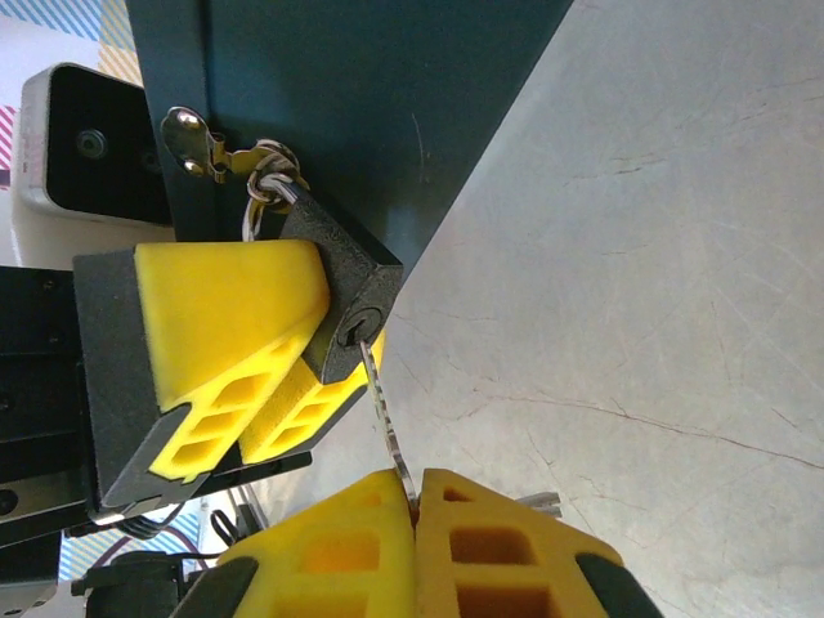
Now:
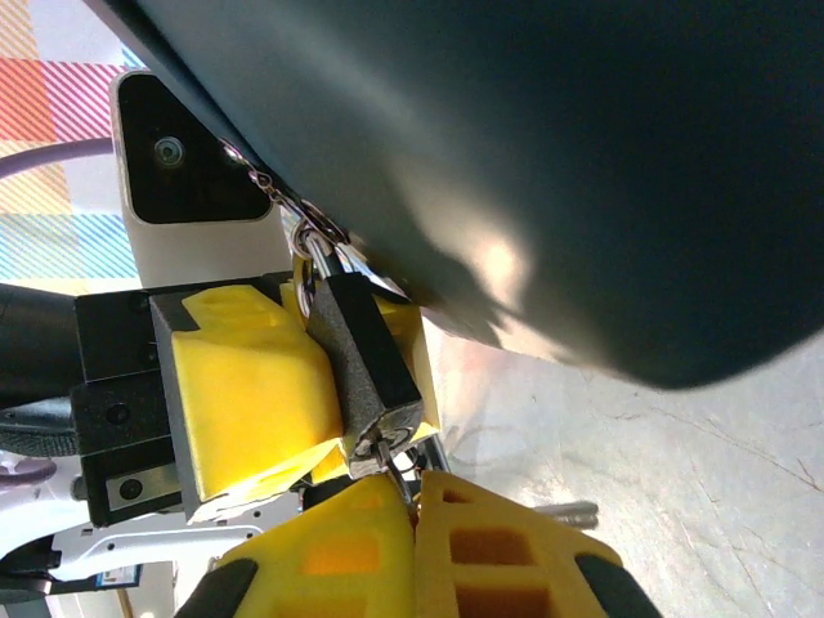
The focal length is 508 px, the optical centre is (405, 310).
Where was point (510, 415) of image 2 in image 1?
[348, 455]
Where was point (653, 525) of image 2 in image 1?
hidden
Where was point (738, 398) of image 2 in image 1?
[562, 363]
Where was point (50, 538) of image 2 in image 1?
out of view
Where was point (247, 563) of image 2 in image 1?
on the gripper
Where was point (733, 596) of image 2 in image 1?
hidden
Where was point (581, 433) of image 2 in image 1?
[424, 446]
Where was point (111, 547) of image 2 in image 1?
out of view
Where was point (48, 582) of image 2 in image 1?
out of view
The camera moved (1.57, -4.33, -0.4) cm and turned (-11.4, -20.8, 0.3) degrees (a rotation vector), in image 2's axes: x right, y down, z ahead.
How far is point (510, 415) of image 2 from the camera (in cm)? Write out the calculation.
Match in image 1: (348, 455)
Lens distortion: small
Without the rotation = (348, 455) rotated by (11.4, 20.8, -0.3) degrees = (535, 351)
Parallax in y = 351 - 415 = -64 px
Pixels from centre = 351 - 310 = 41 px
Depth = (focal length · move down - pixels from centre · move ahead) / parallax = (508 · (-4.33) - 41 · (-0.4)) / (-64) = (-2199.64 - (-16.4)) / (-64) = -2183.24 / (-64) = 34.1 cm
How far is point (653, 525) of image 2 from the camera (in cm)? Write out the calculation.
Match in image 1: hidden, so can't triangulate
Depth ≈ 20.0 cm
